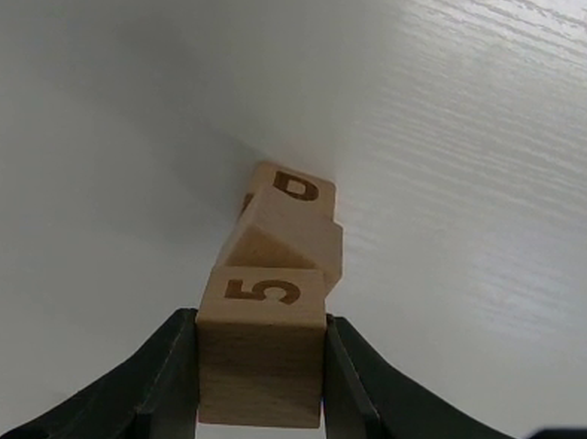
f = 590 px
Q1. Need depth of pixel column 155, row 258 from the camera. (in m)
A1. About 0.234 meters.

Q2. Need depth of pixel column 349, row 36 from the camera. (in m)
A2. About 0.191 meters.

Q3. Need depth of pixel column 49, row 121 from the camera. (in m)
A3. About 0.212 meters.

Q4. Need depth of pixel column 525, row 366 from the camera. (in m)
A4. About 0.242 meters.

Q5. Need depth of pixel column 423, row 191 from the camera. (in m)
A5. About 0.212 meters.

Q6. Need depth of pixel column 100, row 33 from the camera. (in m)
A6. About 0.197 meters.

